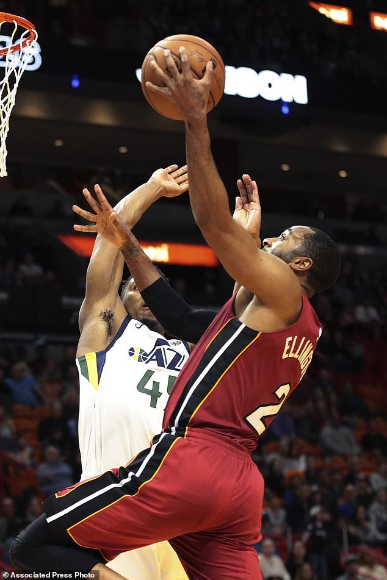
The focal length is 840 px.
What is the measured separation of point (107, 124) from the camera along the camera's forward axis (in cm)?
1850

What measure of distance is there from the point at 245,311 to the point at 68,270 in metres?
14.8

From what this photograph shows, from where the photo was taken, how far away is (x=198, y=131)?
3189 mm

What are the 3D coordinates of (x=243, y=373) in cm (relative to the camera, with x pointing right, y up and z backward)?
(20, -33, -335)

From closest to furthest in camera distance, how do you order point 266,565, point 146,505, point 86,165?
1. point 146,505
2. point 266,565
3. point 86,165

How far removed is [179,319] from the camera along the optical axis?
3.86m

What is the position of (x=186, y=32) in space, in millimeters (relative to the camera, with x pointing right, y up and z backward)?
(-143, 5257, -17078)

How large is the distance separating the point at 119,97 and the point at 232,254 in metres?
14.5

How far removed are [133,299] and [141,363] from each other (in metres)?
0.58

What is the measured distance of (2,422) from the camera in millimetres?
11656

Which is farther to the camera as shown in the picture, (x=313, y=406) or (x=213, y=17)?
(x=213, y=17)

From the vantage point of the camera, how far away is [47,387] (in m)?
13.2

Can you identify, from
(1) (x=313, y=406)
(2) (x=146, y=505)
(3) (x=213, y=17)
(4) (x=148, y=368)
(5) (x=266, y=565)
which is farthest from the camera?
(3) (x=213, y=17)

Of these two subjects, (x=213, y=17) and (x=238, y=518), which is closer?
(x=238, y=518)

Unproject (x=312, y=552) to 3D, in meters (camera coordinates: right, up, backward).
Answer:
(1.58, -3.48, -11.12)

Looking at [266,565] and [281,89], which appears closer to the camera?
[266,565]

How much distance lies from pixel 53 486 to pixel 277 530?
3083mm

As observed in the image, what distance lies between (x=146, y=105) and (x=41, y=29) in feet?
9.90

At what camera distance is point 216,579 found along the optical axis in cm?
333

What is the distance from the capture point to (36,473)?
444 inches

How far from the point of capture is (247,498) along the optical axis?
3307mm

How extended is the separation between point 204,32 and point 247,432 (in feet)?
50.3

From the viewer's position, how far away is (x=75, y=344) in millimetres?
16266
